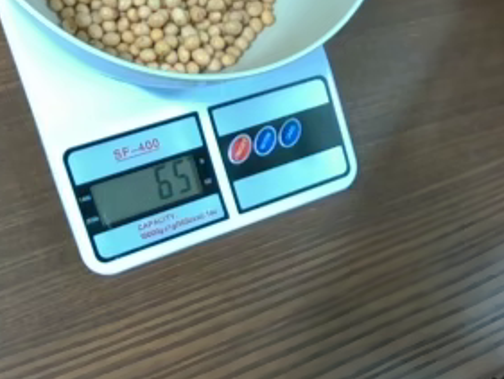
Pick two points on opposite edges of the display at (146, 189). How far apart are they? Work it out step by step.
Real span ~ 5.1 cm
Edge pixels: (97, 206), (198, 173)
Span in the image = sqrt((198 - 97)**2 + (206 - 173)**2) = 106 px
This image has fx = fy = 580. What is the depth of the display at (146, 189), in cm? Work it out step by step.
Depth = focal length * real span / span in the image = 580 * 5.1 / 106 = 27.9 cm
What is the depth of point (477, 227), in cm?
35.2
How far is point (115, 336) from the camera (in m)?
0.287
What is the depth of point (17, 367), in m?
0.273
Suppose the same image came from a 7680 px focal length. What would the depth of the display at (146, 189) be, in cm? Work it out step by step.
Depth = focal length * real span / span in the image = 7680 * 5.1 / 106 = 369.5 cm
